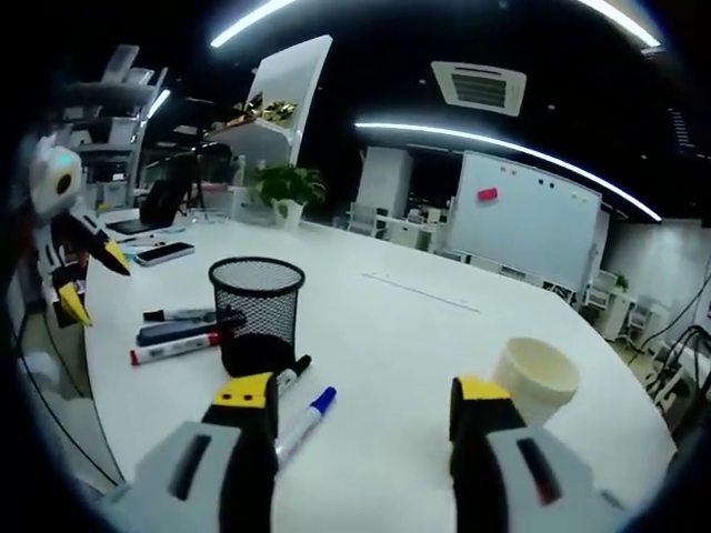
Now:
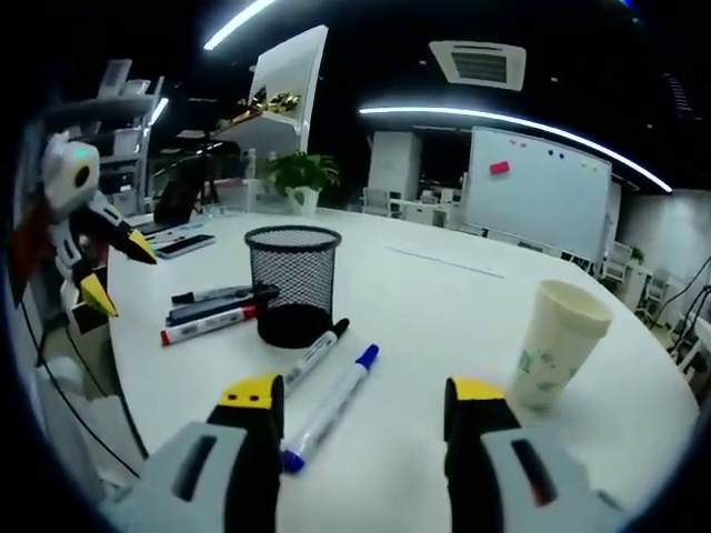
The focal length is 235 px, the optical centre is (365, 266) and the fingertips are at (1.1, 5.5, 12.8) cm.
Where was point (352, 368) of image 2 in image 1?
[307, 411]
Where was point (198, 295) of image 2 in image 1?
[168, 314]
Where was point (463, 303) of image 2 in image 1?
[432, 342]
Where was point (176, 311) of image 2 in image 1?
[146, 329]
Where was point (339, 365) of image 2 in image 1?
[296, 404]
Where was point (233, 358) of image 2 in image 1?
[197, 383]
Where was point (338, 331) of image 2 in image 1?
[299, 368]
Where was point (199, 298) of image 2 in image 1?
[169, 317]
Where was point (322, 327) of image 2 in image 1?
[283, 361]
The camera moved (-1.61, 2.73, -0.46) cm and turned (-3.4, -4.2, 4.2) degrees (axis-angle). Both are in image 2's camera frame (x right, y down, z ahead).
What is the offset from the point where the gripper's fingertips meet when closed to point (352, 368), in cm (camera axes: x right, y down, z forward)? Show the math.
Match in image 1: (307, 411)
Lens distortion: too large to triangulate
Estimated depth: about 16.8 cm
Right of the camera: about -1.0 cm
Down from the camera: about 7.8 cm
From the fingertips = (right, down, depth) - fingertips = (-1.0, 7.8, 16.8) - (1.1, 5.5, 12.8) = (-2.1, 2.3, 4.0) cm
Between the fingers? no
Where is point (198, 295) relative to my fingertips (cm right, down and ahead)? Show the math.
Match in image 1: (168, 314)
Lens distortion: too large to triangulate
Estimated depth: about 23.7 cm
Right of the camera: about -21.0 cm
Down from the camera: about 3.7 cm
From the fingertips = (right, down, depth) - fingertips = (-21.0, 3.7, 23.7) - (1.1, 5.5, 12.8) = (-22.1, -1.8, 10.9) cm
Between the fingers? no
